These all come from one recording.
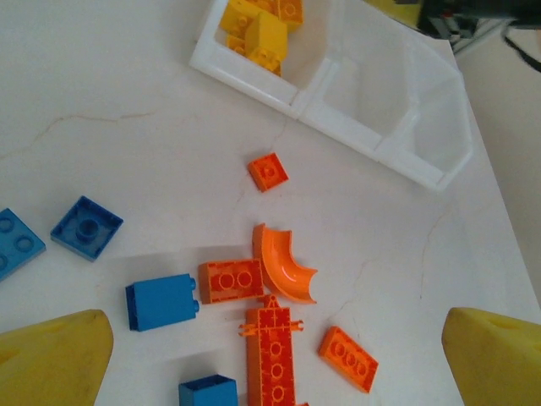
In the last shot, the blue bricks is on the left.
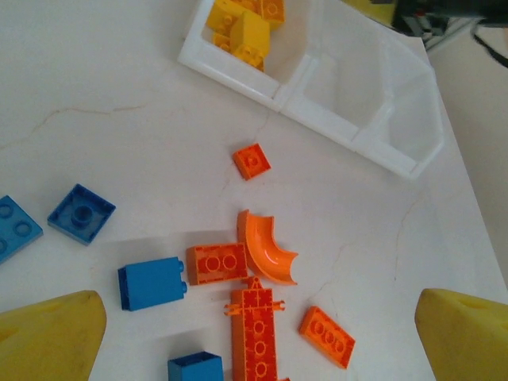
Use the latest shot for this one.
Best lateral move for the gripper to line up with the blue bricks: left.
